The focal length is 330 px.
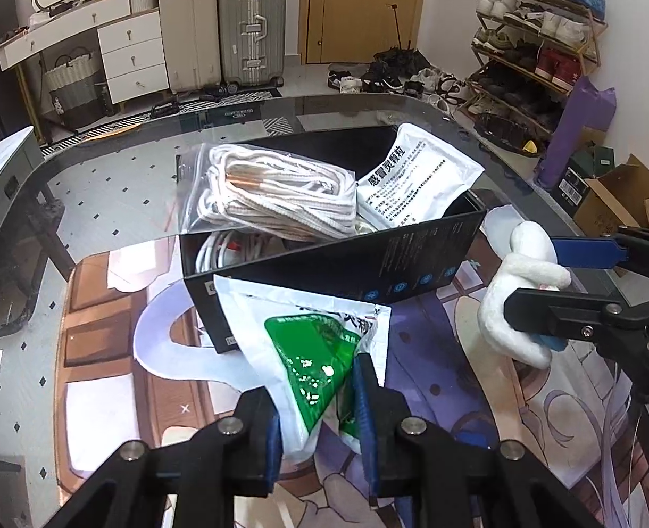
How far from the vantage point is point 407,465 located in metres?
0.07

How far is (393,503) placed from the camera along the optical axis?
0.14 meters

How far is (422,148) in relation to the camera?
0.21 metres

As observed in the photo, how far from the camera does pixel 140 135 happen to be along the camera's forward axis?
41.4 centimetres

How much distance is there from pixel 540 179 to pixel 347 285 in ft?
4.73

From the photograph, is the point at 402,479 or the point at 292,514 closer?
the point at 402,479

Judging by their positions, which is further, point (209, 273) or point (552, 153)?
point (552, 153)

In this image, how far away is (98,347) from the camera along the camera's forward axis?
18.0 centimetres

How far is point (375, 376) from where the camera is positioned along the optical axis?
4.03 inches

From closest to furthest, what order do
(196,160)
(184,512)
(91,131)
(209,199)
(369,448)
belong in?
(184,512) → (369,448) → (209,199) → (196,160) → (91,131)

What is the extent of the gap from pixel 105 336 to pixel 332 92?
1791mm

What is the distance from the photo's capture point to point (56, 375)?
160 mm

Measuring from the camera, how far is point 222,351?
0.617ft

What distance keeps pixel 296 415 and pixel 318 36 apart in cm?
245.4

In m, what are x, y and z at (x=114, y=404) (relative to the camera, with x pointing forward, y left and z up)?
(0.157, 0.130, -0.085)

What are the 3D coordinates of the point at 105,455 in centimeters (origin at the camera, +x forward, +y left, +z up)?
(13.4, 12.9, -11.0)

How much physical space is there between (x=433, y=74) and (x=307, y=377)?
2.19m

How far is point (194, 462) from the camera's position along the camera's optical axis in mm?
60

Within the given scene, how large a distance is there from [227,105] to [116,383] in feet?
1.39

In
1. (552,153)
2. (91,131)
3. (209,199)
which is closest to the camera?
(209,199)

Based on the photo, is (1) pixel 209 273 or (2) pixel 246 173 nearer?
(1) pixel 209 273

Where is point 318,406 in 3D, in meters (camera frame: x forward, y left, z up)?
(0.085, 0.002, -0.039)

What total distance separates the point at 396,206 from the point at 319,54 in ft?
7.67
